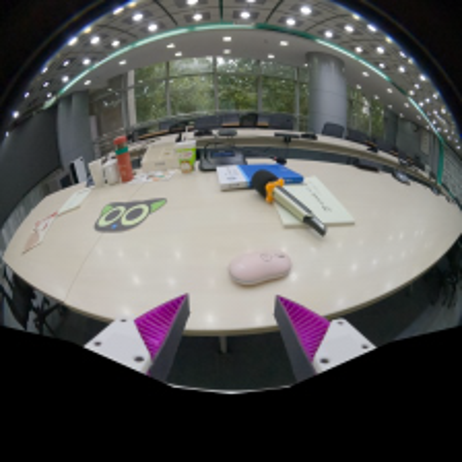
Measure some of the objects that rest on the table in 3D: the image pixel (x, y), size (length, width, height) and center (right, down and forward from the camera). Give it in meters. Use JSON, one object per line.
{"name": "pink computer mouse", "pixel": [252, 267], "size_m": [0.100, 0.046, 0.033], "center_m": [0.048, 0.062, 0.286]}

